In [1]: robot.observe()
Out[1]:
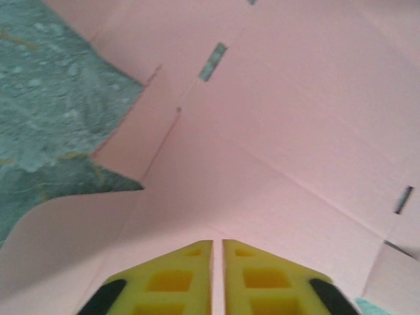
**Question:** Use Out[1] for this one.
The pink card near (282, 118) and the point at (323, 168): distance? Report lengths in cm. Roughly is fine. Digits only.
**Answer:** 4

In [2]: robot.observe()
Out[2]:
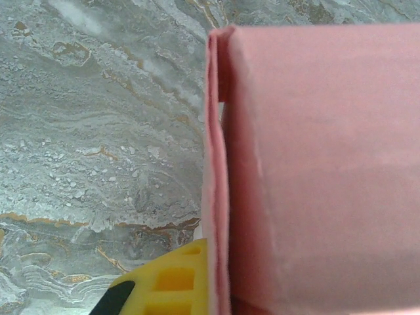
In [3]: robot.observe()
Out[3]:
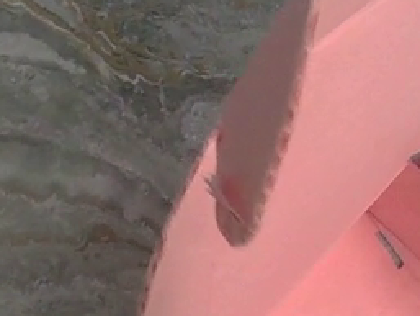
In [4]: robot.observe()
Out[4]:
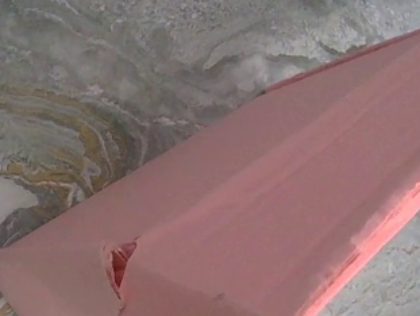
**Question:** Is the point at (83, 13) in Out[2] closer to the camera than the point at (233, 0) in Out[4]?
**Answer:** yep

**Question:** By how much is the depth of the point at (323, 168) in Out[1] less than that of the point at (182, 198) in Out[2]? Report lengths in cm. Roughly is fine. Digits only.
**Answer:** 5

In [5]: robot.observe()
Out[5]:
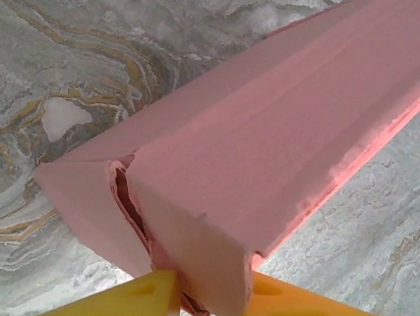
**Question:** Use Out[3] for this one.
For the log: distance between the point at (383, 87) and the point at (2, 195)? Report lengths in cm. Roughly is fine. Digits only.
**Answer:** 13

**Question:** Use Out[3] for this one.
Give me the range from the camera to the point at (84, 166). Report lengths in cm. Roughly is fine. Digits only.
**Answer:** 23

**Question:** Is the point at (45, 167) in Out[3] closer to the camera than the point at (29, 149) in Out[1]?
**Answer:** nope

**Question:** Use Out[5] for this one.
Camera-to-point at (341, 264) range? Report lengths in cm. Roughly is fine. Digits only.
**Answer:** 27

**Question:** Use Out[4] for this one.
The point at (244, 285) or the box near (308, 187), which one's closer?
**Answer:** point at (244, 285)

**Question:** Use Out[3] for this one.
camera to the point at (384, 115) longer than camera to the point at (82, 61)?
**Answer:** nope

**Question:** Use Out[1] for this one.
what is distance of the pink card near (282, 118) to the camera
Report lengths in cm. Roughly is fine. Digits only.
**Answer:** 14

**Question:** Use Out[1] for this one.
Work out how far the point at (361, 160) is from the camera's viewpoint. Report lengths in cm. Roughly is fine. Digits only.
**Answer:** 15

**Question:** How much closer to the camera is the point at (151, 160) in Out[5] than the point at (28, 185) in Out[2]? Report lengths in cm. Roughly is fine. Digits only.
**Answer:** 6

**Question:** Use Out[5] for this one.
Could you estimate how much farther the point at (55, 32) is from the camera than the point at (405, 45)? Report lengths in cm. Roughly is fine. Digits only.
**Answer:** 6

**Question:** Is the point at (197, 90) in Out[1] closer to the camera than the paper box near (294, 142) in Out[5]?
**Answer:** nope

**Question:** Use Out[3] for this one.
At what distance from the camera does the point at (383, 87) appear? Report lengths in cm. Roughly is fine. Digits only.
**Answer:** 18

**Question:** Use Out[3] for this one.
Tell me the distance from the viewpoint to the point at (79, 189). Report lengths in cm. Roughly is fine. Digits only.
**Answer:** 23

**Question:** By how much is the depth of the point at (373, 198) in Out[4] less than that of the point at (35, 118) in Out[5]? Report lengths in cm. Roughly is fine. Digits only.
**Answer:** 8

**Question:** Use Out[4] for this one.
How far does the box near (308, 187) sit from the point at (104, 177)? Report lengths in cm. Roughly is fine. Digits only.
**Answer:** 13

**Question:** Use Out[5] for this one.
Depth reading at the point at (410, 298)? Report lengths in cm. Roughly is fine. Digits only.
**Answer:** 32

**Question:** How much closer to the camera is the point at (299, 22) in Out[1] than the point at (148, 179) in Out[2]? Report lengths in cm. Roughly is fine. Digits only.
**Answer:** 5

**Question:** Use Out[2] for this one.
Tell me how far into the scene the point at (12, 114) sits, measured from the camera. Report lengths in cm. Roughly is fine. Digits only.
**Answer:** 16

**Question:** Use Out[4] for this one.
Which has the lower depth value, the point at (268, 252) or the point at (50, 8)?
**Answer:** point at (268, 252)

